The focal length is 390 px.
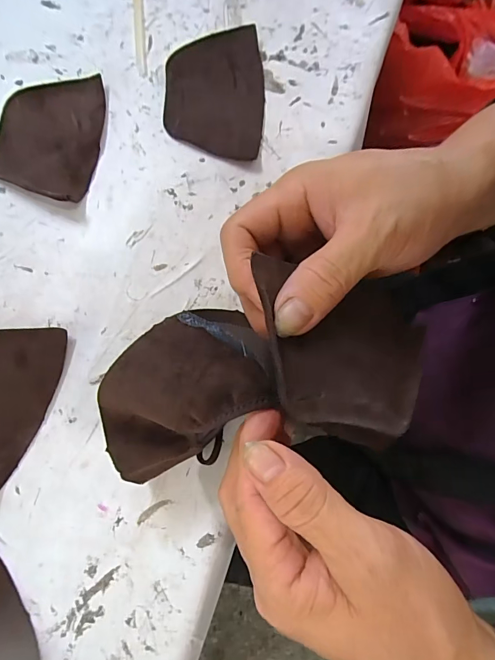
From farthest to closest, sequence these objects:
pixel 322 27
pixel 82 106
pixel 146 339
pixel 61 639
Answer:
pixel 322 27 > pixel 82 106 > pixel 61 639 > pixel 146 339

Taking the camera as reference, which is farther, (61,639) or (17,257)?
(17,257)

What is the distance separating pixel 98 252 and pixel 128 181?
0.058 metres

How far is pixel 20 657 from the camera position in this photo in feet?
0.649

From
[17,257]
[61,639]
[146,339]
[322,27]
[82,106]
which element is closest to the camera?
[146,339]

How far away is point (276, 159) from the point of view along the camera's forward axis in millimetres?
308

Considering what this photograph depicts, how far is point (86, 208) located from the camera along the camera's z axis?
29.0cm

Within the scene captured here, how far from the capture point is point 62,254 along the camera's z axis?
28.1 cm

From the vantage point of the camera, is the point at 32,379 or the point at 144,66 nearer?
the point at 32,379

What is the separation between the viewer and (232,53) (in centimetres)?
32.6

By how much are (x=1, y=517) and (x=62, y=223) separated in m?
0.199

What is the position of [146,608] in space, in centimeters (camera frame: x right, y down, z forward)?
(-6.0, 16.8, 21.4)

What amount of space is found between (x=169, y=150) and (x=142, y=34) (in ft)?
0.335

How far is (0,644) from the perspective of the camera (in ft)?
0.653

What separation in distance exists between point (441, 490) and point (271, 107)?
1.038 ft

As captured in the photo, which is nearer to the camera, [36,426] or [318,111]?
[36,426]

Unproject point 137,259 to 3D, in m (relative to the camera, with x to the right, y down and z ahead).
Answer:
(-0.077, -0.045, 0.281)

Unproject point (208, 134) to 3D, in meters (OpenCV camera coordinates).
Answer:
(-0.029, -0.136, 0.307)

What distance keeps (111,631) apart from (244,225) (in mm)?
238

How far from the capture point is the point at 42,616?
20.9cm

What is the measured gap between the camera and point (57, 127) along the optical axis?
0.976 feet

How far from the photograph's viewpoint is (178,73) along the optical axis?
0.321 metres

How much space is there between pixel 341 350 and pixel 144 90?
0.864 feet
